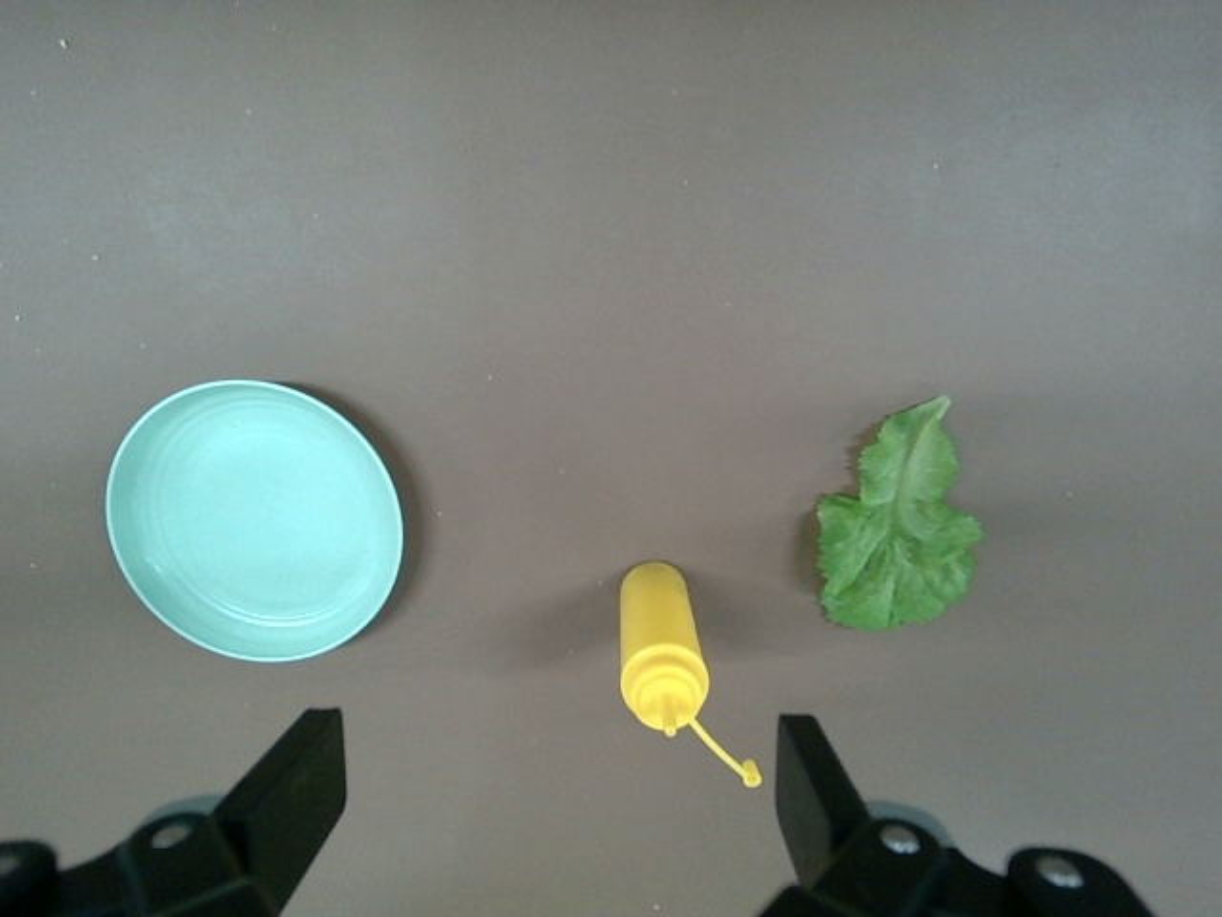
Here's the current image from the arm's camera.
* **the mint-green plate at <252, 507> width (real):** 19.8 cm
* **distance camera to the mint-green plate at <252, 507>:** 51.1 cm
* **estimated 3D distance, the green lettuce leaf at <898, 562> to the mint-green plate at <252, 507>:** 45.2 cm
